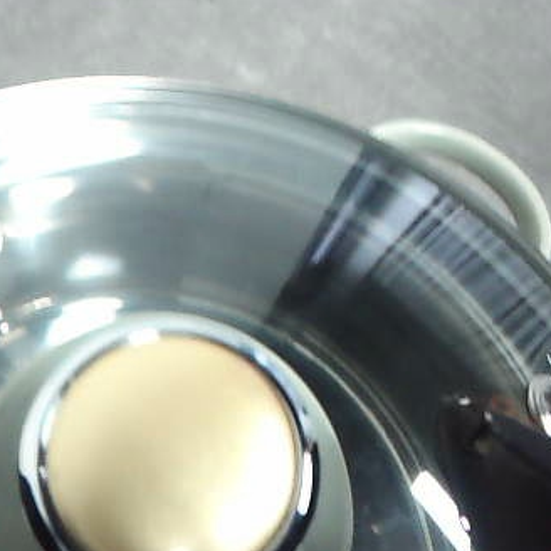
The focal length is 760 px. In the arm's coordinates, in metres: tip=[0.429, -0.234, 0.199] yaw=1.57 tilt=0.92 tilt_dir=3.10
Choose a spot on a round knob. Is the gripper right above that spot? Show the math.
Round knob: pixel (173, 466)
Spot straight below the gripper: (181, 418)
Gap right in the image ≈ -0.002 m
Gap up in the image ≈ -0.011 m
Image right, in the arm's axes = (cos(yaw), sin(yaw)) = (cos(1.57), sin(1.57)) = (0.001, 1.000)
Image up, in the arm's axes = (-sin(yaw), cos(yaw)) = (-1.000, 0.001)
Move = gap right × image right + gap up × image up = -0.002 × (0.001, 1.000) + (-0.011) × (-1.000, 0.001) = (0.011, -0.002) m
New position = tip + move = (0.429, -0.234) + (0.011, -0.002) = (0.440, -0.236) m
Distance to move = √(0.011² + (-0.002)²) = 0.011 m
Lined up (within 0.02 m)? 0.011 < 0.02, so yes
